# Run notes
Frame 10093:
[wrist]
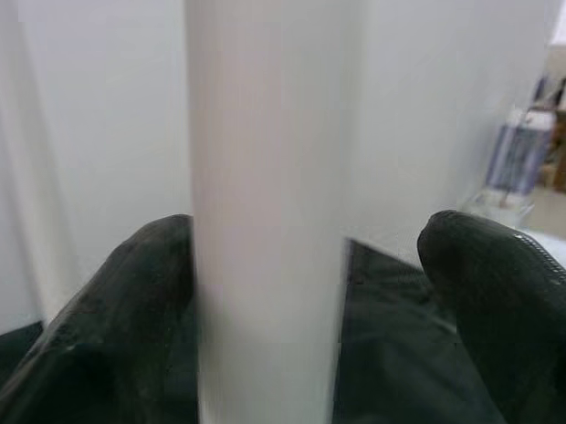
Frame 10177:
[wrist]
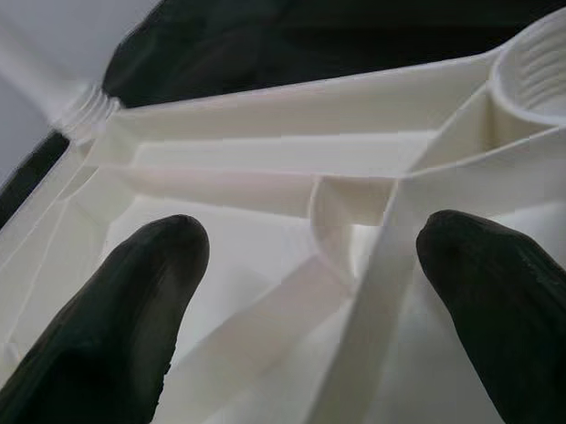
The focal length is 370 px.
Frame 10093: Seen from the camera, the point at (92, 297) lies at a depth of 2.4 in.
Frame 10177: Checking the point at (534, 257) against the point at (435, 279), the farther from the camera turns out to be the point at (435, 279).
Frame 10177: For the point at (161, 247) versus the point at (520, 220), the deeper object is the point at (520, 220).
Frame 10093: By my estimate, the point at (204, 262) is 3.2 in from the camera.
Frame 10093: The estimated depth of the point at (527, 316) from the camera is 2.4 in.
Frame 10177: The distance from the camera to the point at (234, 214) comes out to 7.4 in.
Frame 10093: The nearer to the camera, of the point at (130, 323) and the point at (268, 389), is the point at (130, 323).
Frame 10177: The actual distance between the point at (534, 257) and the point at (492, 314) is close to 0.5 in.
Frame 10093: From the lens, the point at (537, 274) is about 2.5 in away.
